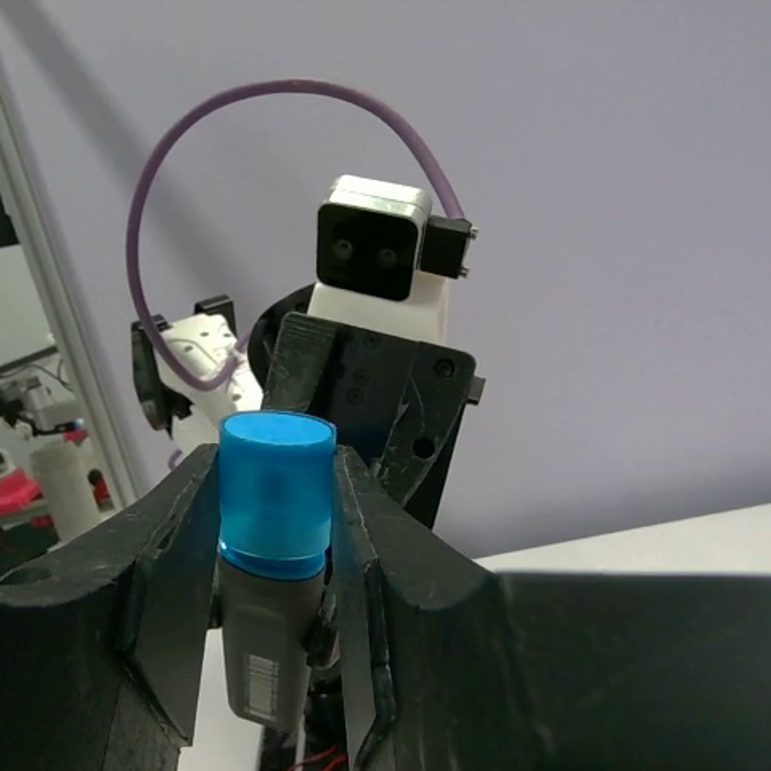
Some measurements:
What's the spacing between the jaw tips and the blue cap in cm?
1.8 cm

